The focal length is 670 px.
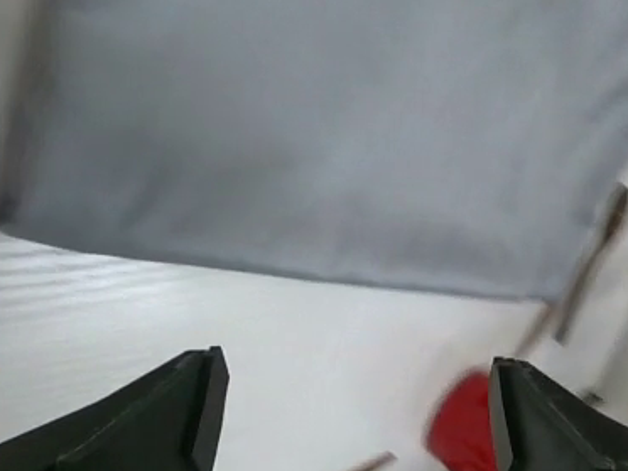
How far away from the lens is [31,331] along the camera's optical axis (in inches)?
9.12

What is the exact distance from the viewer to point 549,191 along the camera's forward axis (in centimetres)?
47.8

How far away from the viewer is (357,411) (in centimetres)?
41.5

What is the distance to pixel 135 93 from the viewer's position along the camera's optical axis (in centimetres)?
22.4

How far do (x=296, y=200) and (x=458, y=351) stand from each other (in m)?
0.248

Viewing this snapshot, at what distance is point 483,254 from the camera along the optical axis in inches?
17.52

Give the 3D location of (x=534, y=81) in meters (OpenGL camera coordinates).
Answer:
(0.133, 0.092, -0.397)

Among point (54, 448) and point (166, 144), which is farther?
point (166, 144)

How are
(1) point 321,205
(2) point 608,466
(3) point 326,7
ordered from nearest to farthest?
(2) point 608,466 → (3) point 326,7 → (1) point 321,205

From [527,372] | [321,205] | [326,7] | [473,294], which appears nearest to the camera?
[527,372]

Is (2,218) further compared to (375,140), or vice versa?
(375,140)

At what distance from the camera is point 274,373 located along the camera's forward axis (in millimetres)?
336

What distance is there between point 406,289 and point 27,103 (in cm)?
24.5

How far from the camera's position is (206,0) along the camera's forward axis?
229 mm

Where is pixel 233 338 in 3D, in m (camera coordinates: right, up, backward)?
(-0.036, -0.047, -0.305)

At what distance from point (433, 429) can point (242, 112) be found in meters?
0.334

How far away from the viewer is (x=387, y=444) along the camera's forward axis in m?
0.465

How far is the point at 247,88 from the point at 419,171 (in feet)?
0.417

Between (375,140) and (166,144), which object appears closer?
(166,144)

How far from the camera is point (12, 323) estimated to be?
226mm

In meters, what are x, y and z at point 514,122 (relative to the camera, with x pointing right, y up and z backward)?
(0.121, 0.068, -0.398)

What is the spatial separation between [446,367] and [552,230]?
0.450 feet

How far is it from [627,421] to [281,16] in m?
0.831
